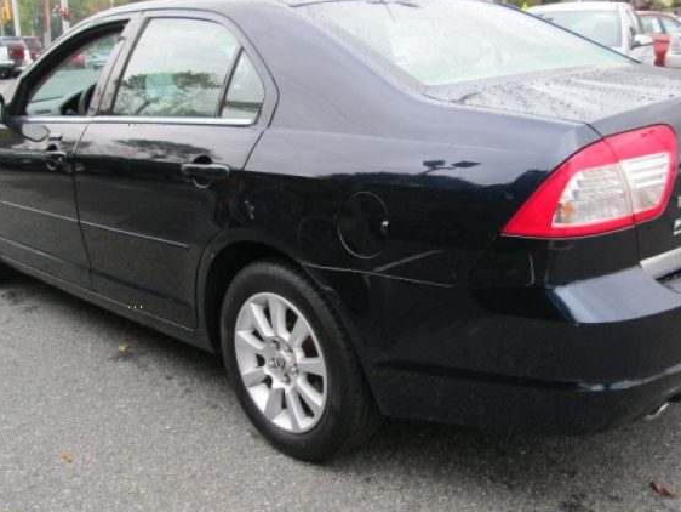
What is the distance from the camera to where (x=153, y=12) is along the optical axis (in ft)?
11.5

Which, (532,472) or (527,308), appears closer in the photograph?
(527,308)

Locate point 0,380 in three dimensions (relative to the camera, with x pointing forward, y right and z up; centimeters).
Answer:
(370, -156, -57)

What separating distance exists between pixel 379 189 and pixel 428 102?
1.05 feet

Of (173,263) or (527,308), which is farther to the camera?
(173,263)

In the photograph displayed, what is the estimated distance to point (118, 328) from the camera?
4.29 m

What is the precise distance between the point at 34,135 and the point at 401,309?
8.04ft

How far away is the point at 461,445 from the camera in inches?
115

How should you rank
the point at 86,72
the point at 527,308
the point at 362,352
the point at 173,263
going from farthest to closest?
the point at 86,72 → the point at 173,263 → the point at 362,352 → the point at 527,308

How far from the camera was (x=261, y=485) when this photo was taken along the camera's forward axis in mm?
2756

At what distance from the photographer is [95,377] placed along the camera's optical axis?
3.68 metres

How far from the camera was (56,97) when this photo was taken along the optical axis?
422 cm

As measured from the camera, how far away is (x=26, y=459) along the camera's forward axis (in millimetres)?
3007

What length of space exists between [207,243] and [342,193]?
727 millimetres

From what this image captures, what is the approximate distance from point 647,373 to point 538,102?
2.82 ft

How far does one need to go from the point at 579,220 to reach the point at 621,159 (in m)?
0.21

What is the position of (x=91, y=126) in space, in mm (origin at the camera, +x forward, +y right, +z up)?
(3587, -1114, 579)

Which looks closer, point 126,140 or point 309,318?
point 309,318

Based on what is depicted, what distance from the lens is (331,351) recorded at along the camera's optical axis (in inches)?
102

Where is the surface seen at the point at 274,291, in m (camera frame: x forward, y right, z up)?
(2.75, -0.23, -0.12)

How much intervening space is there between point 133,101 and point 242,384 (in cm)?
134

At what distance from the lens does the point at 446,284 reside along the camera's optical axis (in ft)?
7.40

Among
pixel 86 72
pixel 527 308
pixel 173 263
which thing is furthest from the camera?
pixel 86 72
